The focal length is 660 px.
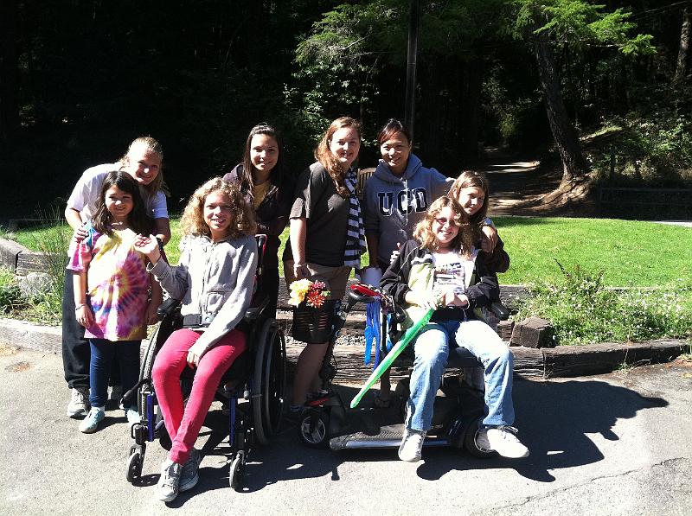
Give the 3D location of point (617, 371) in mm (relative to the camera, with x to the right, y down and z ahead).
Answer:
(2004, 837, 4855)

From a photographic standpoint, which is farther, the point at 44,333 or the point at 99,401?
the point at 44,333

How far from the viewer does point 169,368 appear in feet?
10.9

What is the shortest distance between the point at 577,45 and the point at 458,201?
12199mm

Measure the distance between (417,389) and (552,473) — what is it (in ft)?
2.68

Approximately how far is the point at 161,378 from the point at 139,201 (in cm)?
117

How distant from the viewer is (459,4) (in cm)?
1466

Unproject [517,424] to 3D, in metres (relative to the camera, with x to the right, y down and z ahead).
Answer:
(1.05, 1.02, 4.02)

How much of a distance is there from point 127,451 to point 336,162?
79.7 inches

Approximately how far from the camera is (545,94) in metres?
18.1

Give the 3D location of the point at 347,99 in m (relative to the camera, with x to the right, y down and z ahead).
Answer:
(0.04, -4.49, 18.64)

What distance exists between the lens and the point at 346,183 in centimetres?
393

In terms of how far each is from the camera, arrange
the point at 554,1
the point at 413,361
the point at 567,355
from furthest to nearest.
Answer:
the point at 554,1 → the point at 567,355 → the point at 413,361

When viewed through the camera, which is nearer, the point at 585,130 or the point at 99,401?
the point at 99,401

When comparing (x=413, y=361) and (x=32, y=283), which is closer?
(x=413, y=361)

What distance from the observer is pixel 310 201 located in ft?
12.6

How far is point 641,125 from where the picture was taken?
812 inches

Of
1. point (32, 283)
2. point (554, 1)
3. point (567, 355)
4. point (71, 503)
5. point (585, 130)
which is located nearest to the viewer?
point (71, 503)

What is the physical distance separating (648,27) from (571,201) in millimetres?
7609

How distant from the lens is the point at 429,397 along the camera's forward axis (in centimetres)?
347

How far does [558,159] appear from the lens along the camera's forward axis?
963 inches

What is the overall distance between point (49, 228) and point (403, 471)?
24.8ft

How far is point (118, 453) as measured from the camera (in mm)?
3619
